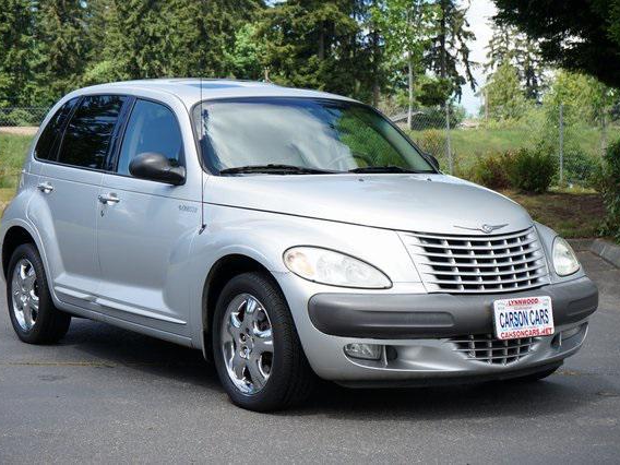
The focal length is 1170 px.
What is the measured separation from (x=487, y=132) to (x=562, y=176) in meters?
22.5

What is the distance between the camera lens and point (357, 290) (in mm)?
5834

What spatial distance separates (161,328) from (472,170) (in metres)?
16.6

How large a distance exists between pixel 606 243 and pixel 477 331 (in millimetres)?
9057

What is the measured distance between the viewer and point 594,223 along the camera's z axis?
16061mm

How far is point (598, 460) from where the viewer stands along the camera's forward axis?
17.4ft

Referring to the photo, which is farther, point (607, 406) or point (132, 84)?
point (132, 84)

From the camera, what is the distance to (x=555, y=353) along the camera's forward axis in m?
6.40

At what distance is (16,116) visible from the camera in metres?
37.5

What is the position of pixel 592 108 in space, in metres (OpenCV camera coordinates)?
(11.82, -5.19, 48.93)

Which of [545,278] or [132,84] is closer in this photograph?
[545,278]

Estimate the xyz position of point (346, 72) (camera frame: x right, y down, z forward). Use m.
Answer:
(2.38, -10.43, 76.02)

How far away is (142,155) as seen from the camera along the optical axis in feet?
22.6

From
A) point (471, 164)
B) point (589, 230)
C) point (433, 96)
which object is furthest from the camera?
point (433, 96)

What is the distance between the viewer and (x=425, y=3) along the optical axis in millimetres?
65113

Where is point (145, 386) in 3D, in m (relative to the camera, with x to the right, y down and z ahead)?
(-0.99, 0.93, 7.03)

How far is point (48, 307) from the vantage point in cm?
829

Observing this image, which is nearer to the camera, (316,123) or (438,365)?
(438,365)

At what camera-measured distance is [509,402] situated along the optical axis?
6.63 m

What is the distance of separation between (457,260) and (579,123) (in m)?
27.3

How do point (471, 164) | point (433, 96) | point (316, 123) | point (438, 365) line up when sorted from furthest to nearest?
point (433, 96), point (471, 164), point (316, 123), point (438, 365)

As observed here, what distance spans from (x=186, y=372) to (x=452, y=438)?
7.60ft

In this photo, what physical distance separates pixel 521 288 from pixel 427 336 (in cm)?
66
